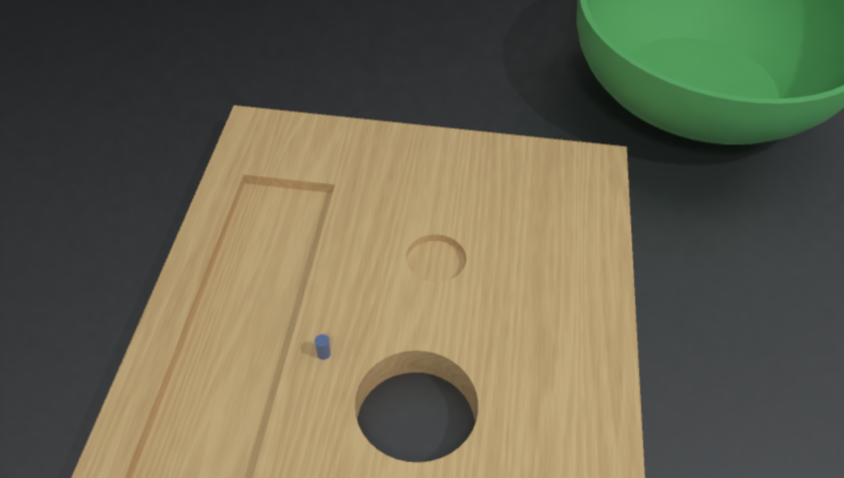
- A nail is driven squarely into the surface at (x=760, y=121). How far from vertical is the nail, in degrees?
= 82
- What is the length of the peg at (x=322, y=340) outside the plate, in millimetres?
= 8
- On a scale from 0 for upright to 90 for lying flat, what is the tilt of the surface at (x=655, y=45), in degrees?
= 88
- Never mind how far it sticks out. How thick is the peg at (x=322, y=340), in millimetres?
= 5
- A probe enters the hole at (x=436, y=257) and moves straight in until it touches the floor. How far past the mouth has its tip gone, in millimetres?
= 4
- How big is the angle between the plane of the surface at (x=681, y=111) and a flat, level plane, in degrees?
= 80
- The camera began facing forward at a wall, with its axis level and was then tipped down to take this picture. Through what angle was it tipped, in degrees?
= 50
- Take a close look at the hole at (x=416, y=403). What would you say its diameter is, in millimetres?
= 38
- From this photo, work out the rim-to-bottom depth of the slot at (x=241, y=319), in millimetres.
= 5
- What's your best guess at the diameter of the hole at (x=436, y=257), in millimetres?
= 21
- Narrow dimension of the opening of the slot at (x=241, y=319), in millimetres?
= 36
